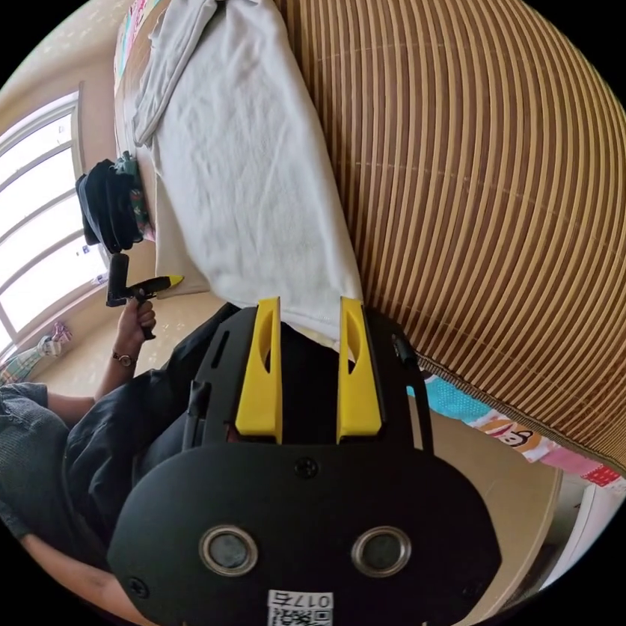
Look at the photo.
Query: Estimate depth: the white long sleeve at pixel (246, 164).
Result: 17.1 centimetres
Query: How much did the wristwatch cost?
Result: Can't tell from a photo.
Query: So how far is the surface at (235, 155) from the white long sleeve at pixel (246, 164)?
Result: 2.2 centimetres
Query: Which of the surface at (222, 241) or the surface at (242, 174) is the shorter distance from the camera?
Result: the surface at (242, 174)
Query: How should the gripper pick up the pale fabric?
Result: Pinch an edge and lift gently.
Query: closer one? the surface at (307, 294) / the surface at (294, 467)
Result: the surface at (294, 467)
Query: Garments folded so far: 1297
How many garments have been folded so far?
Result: So far, 1297 garments have been folded.
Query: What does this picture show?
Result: A fisheye view from a black and yellow gripper over a pale garment on a brown striped mat, with a person holding another gripper on the left near a bright window.
